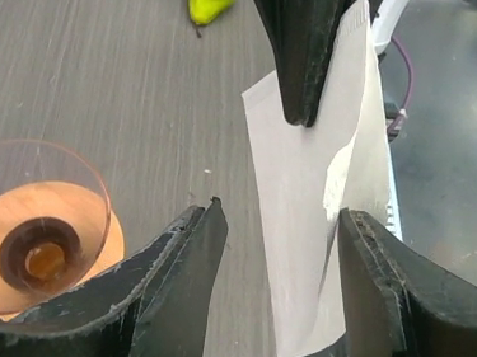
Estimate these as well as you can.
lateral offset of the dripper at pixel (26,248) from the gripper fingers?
Left 7.7 in
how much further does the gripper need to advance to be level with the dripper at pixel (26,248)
Roughly 4.2 in
